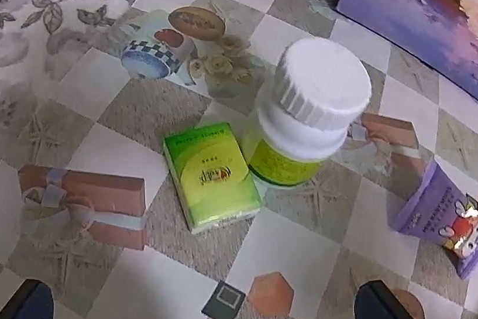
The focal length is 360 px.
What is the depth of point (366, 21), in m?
0.323
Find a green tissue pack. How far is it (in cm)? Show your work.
Position in the image: (217, 191)
Edges: (196, 127), (227, 222)
Apparent size = sqrt((227 - 196)^2 + (222 - 127)^2) = 100 px
Physical size ≈ 6.5 cm
Depth = focal length * physical size / apparent size = 360 * 6.5 / 100 = 23.4 cm
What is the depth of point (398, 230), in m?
0.245
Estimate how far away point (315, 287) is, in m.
0.226
